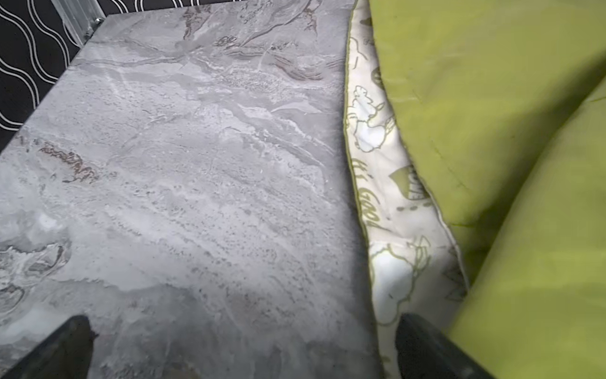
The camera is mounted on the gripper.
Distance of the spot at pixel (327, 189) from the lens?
Roughly 202 mm.
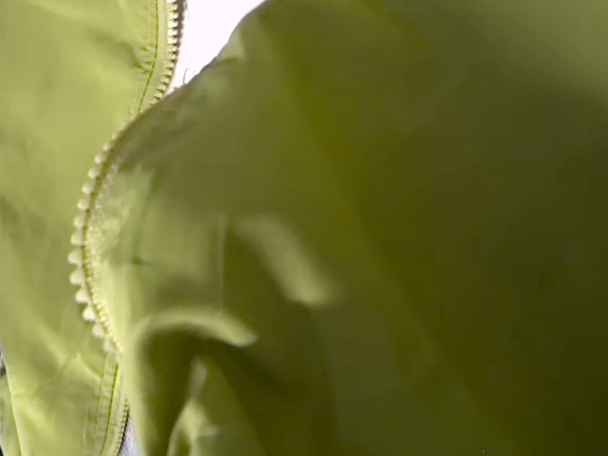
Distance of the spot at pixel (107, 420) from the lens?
Roughly 290 mm.
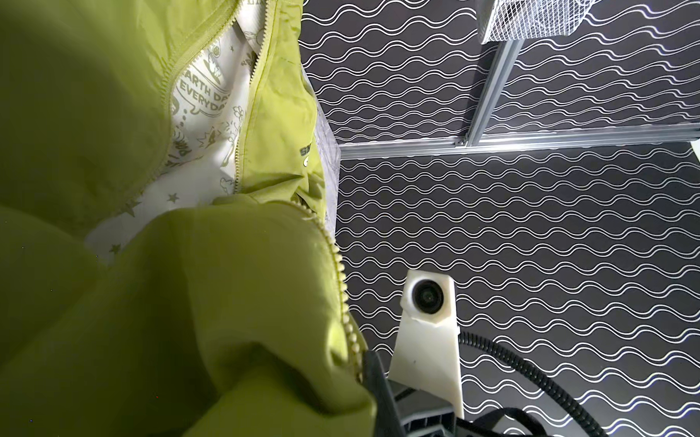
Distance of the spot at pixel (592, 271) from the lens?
Roughly 585 mm.
